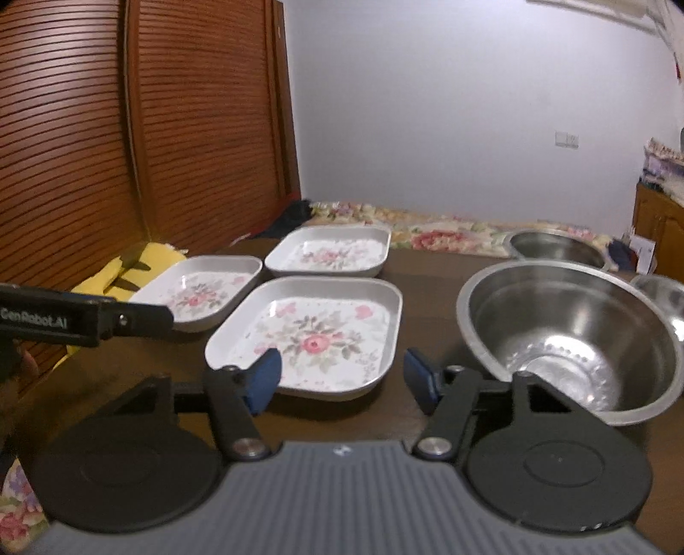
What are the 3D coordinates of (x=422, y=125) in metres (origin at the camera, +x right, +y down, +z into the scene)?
(0.516, -1.008, 1.829)

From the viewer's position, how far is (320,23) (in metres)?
1.702

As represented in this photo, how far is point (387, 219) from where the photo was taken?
1410 millimetres

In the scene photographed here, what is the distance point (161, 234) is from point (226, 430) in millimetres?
922

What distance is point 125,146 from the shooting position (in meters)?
0.652

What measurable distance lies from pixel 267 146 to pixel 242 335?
1140 millimetres

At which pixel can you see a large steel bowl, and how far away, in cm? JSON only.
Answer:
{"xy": [569, 337], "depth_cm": 21.8}

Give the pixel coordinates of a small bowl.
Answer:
(663, 295)

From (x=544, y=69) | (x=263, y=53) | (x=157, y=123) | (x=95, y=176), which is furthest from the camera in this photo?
(x=544, y=69)

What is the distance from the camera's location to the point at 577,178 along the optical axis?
61.03 inches

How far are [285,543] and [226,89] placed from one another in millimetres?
1207

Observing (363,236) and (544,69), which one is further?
(544,69)

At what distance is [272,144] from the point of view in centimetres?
123.3

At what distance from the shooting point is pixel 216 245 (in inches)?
41.04

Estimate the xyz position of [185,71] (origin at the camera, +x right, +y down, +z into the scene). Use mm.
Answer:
(-489, -654, 735)

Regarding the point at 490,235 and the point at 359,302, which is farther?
the point at 490,235

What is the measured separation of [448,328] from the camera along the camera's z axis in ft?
0.898

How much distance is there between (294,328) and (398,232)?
1.036 metres

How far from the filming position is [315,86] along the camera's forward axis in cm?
196.2
